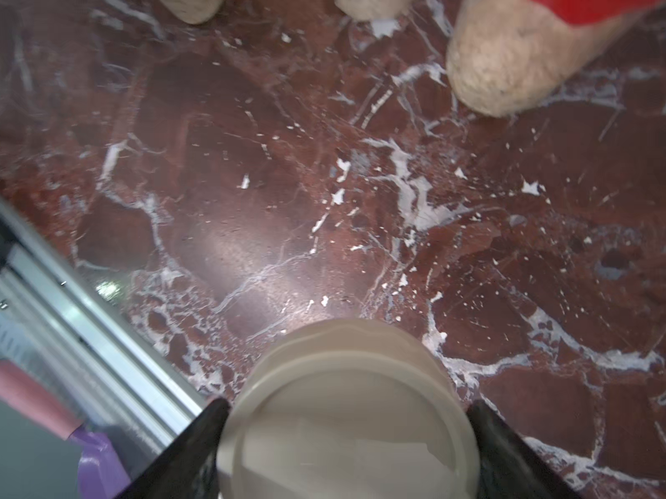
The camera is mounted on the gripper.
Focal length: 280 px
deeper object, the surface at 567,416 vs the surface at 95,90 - The surface at 95,90.
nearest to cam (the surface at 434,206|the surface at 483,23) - The surface at 483,23.
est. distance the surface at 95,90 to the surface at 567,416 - 48.4 cm.
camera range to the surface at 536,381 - 20.7 cm.
